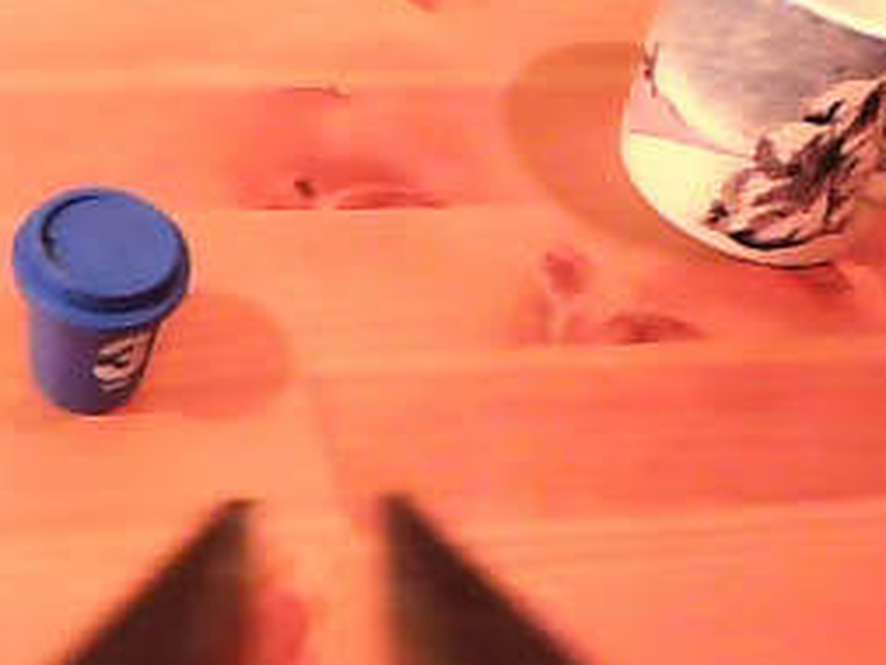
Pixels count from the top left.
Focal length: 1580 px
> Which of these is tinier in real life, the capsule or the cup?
The capsule.
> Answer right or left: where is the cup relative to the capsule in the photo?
Right.
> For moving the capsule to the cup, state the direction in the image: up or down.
Up.
